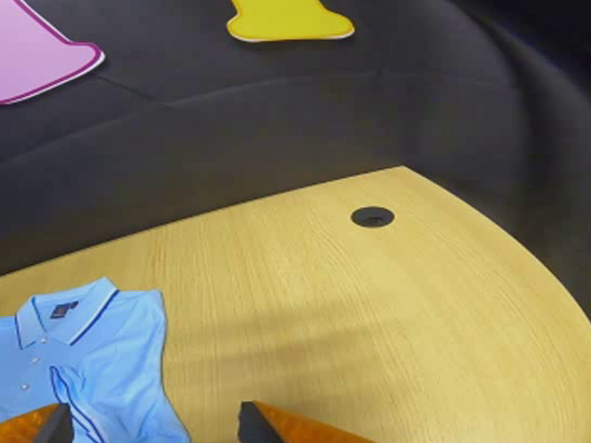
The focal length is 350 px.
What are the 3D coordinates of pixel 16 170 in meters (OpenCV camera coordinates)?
(-0.360, -0.097, 0.348)

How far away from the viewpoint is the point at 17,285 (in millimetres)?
451

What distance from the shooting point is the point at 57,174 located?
386 mm

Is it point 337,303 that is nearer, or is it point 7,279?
point 337,303

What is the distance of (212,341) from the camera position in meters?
0.32

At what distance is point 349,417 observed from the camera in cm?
23.5

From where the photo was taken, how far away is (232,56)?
1.226 ft

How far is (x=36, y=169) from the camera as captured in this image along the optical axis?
36.4 centimetres

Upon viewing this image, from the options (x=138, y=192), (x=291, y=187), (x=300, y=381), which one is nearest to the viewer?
(x=300, y=381)

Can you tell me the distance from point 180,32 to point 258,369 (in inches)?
15.98

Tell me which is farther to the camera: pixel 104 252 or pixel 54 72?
pixel 104 252

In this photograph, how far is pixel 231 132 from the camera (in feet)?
1.50

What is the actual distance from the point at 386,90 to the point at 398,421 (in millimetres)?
471

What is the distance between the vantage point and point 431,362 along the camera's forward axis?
0.27 m

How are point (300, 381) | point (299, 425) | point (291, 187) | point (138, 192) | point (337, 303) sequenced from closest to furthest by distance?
point (299, 425) < point (300, 381) < point (337, 303) < point (138, 192) < point (291, 187)

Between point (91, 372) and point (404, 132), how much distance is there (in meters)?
0.60

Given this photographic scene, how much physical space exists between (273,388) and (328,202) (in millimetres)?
327

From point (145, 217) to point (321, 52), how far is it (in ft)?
1.29

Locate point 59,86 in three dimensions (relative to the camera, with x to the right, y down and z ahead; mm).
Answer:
(-245, -194, 304)

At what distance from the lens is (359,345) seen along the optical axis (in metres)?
0.30

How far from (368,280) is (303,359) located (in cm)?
12.5

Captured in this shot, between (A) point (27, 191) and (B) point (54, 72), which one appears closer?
(B) point (54, 72)

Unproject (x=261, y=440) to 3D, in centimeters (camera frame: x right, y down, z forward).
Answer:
(-0.5, 9.3, 10.9)
